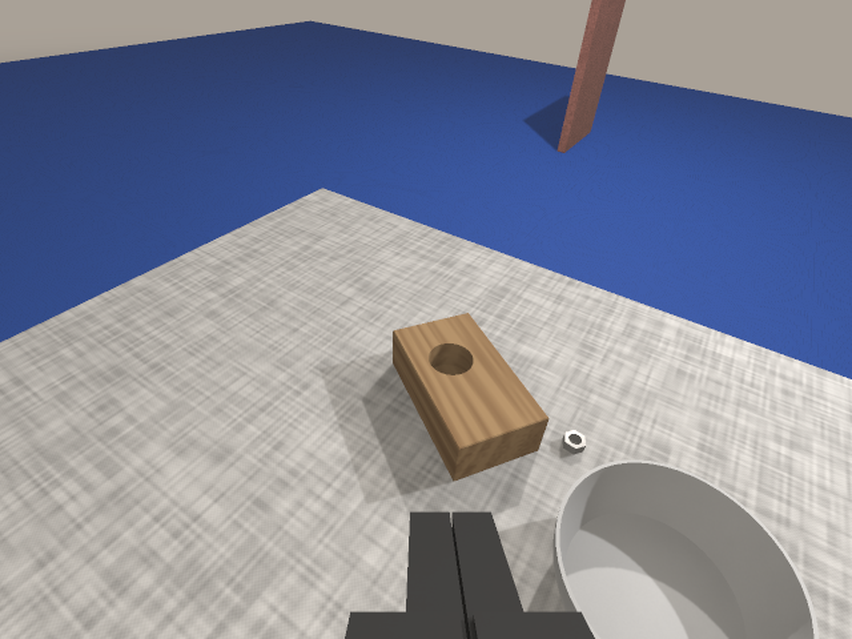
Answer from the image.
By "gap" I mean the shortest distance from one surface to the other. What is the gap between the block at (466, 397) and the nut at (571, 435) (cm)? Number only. 1.2
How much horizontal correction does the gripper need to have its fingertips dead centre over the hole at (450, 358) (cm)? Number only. 10.3
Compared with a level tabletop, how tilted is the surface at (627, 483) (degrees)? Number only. 74
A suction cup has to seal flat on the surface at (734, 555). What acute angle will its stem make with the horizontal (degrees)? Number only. 22
